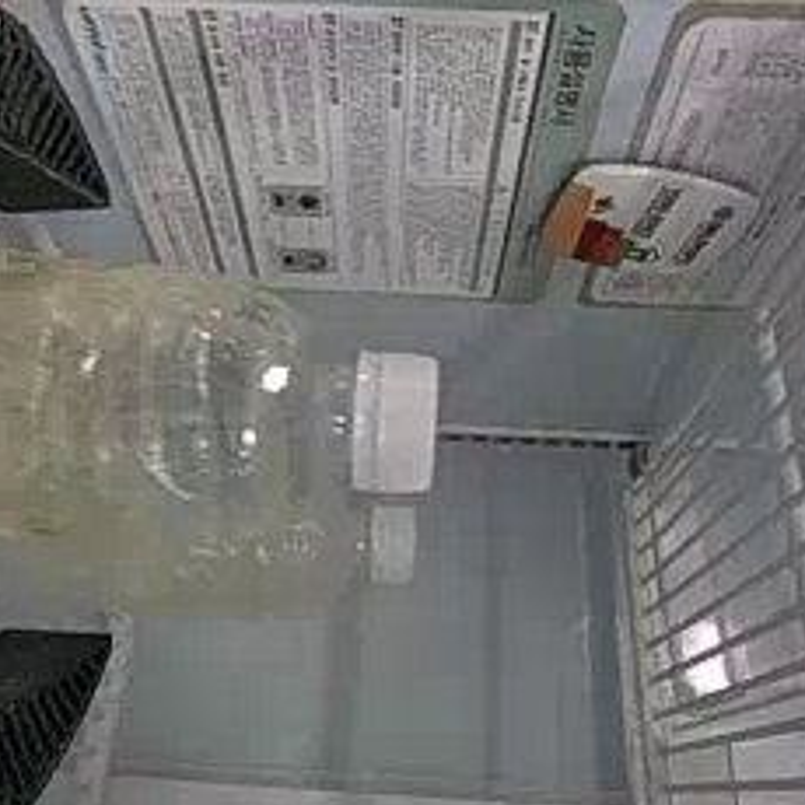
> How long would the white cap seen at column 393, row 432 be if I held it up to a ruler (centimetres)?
Around 2.9 centimetres.
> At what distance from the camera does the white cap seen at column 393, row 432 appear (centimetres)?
Around 15.7 centimetres.
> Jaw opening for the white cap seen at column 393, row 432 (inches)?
Around 0.7 inches.
